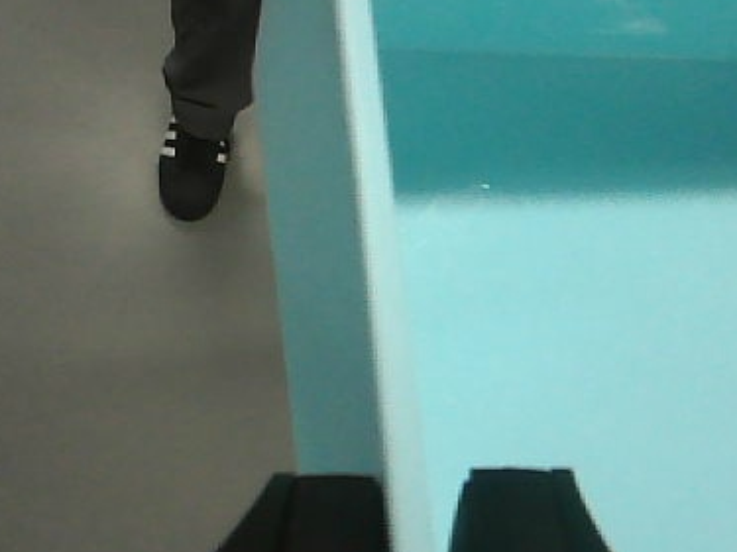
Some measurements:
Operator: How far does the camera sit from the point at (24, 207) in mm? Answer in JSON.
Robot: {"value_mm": 1367}
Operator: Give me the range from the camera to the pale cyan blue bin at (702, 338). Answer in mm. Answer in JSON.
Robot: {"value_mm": 222}
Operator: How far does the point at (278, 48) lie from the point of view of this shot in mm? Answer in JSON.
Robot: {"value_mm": 214}
